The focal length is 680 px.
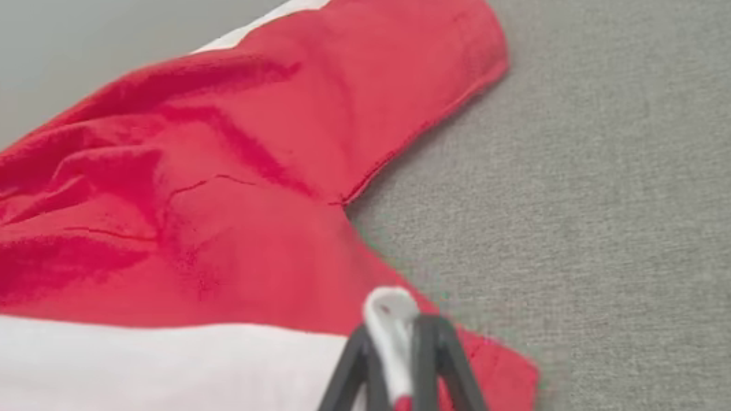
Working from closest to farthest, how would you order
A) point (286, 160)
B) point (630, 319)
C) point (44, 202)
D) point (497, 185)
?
point (630, 319) → point (497, 185) → point (286, 160) → point (44, 202)

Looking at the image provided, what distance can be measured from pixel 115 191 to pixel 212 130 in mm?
54

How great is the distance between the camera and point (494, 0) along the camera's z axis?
0.35m

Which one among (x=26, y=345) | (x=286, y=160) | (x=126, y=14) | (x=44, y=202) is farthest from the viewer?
(x=126, y=14)

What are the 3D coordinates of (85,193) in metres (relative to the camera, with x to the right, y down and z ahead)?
(-0.134, -0.005, 0.329)

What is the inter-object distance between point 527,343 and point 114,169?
213 millimetres

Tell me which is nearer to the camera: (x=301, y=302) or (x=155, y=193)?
(x=301, y=302)

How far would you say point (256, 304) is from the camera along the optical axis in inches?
8.51

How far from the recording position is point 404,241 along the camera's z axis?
24.8 cm

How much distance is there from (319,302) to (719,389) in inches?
4.55

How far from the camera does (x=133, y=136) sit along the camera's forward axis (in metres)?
0.34

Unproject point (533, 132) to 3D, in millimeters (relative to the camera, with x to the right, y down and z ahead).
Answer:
(65, -28, 263)

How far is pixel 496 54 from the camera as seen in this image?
299mm

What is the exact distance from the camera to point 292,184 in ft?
0.92

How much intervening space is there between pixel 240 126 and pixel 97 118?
92 millimetres

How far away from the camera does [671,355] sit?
182mm

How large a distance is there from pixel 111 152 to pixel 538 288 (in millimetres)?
210

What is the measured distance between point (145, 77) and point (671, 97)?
0.25m

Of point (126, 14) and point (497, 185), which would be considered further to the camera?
point (126, 14)

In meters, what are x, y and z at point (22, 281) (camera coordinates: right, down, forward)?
(-0.138, 0.031, 0.274)

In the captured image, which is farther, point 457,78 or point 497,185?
point 457,78

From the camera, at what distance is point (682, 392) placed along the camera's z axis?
0.17 m

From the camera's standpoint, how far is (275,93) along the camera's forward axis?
33.6 cm
